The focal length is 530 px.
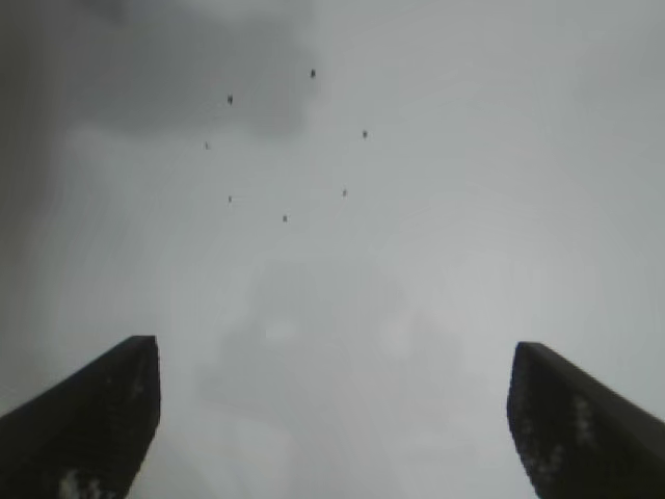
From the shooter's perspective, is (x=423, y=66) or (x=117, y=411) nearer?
(x=117, y=411)

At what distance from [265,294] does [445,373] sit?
0.409 ft

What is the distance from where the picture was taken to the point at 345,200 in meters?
0.334

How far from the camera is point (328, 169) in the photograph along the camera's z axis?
33.3 cm

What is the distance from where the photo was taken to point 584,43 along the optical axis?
0.318 metres

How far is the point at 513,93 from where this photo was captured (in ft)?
1.059

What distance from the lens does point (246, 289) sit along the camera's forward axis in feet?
1.121

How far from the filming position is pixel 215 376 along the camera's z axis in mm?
347

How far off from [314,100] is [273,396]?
0.190m

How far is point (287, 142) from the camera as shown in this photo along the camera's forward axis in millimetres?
333

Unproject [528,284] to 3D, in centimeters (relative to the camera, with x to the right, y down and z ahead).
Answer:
(11.9, 2.9, 33.2)

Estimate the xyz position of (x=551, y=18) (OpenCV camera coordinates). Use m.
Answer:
(0.127, -0.130, 0.318)

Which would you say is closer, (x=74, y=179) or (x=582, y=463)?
(x=582, y=463)

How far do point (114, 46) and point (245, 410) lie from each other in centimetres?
24.4

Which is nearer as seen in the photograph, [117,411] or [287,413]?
[117,411]

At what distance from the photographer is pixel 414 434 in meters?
0.341

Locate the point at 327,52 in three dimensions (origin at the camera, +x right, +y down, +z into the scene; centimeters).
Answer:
(-0.5, -11.3, 32.6)

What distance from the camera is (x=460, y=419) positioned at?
0.339 metres

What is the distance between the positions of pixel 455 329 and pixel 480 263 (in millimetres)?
44

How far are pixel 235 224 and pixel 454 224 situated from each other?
13.8 centimetres

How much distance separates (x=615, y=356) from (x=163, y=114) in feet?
1.039
